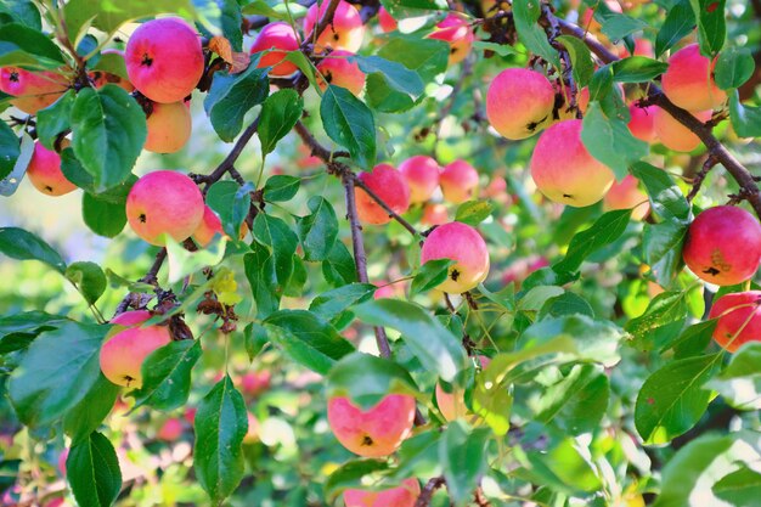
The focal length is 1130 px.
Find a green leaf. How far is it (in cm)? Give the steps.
Location: (417, 334)
Edges: (367, 302), (463, 366)
Span in the image = √((463 - 367)² + (366 - 302)²) = 115 px
True span ≈ 6.2 cm
Distance = focal length · true span / span in the image = 1130 · 6.2 / 115 = 60.9 cm
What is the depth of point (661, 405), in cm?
76.2
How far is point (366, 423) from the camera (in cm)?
68.2
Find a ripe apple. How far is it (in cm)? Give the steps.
Location: (372, 424)
Edges: (331, 427), (413, 420)
Span in the image = √((413 - 331)² + (427 - 420)²) = 82 px
True span ≈ 5.0 cm
Distance = focal length · true span / span in the image = 1130 · 5.0 / 82 = 68.9 cm
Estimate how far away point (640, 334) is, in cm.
83.0
